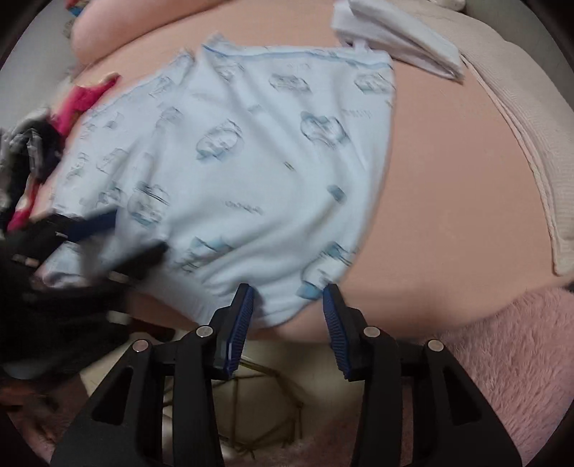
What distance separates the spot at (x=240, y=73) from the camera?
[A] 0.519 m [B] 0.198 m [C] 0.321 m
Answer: [B]
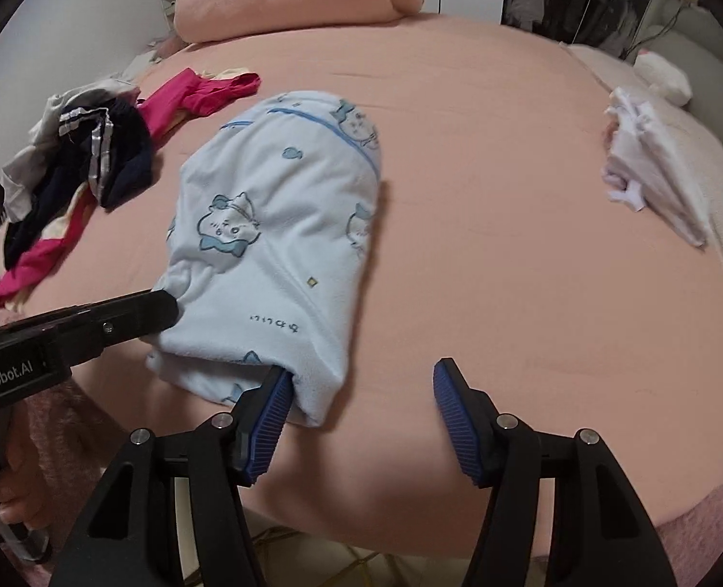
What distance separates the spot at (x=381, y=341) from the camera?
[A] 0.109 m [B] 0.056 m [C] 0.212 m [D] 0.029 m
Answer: [A]
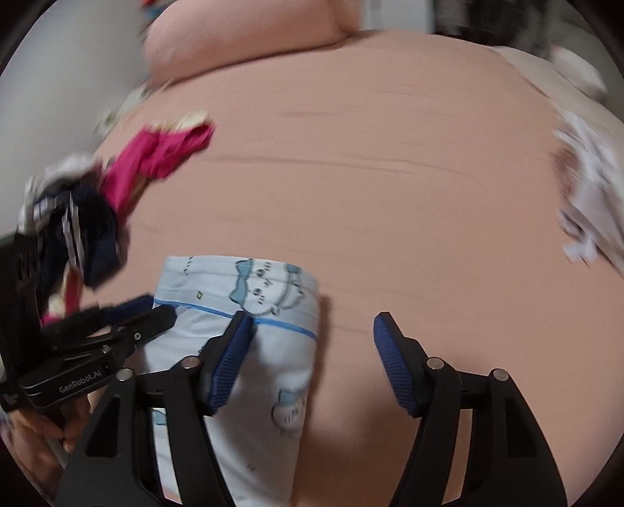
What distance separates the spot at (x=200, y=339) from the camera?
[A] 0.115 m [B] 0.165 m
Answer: [A]
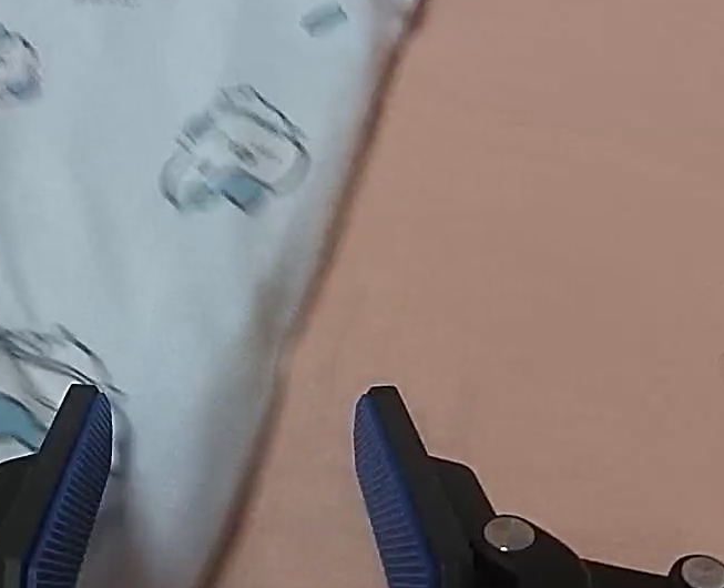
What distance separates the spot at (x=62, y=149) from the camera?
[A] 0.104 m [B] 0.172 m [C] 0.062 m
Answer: [B]
